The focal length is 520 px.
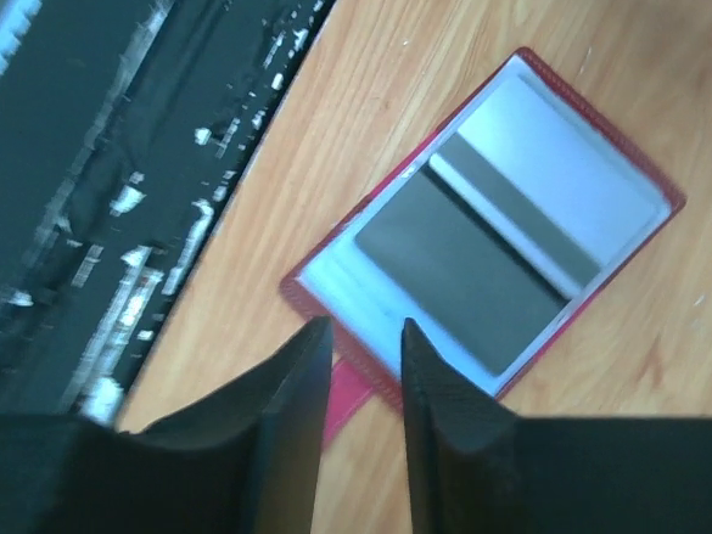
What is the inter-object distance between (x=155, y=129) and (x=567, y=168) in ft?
0.606

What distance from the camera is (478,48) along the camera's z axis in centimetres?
24.0

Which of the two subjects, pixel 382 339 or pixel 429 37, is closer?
pixel 382 339

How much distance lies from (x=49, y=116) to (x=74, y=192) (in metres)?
0.037

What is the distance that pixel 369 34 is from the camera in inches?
9.56

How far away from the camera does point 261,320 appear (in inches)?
9.19

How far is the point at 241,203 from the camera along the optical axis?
0.238 m

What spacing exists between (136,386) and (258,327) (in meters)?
0.059

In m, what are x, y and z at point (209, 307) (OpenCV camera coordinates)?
(-0.064, 0.018, 0.235)

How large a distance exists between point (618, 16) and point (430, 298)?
16.3cm

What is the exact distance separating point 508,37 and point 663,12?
0.250 ft

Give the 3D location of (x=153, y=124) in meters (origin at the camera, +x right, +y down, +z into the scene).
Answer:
(-0.092, -0.065, 0.242)

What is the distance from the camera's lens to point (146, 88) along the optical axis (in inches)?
9.57

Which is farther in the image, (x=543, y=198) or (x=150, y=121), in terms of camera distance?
(x=150, y=121)

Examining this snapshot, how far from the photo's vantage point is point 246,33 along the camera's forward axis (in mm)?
245

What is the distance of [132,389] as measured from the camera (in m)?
0.233

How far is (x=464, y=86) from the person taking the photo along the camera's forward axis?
0.239m

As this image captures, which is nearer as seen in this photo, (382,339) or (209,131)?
(382,339)

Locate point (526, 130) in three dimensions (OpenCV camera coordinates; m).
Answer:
(0.073, -0.059, 0.221)

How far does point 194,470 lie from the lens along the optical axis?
48mm

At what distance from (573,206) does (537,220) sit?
0.017 metres
